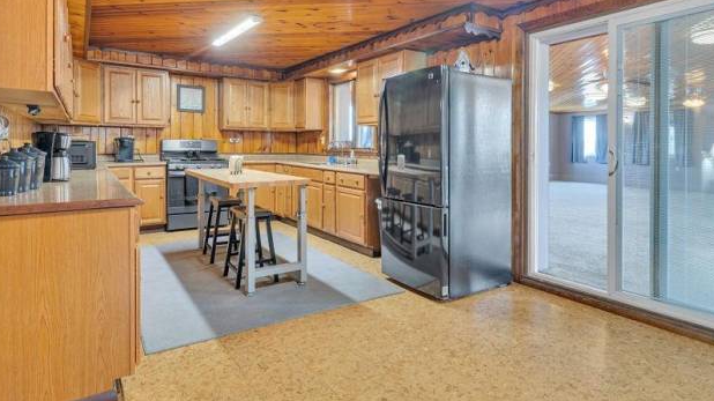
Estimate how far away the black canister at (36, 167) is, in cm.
225.0
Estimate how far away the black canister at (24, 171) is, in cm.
201.0
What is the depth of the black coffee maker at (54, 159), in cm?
272.9
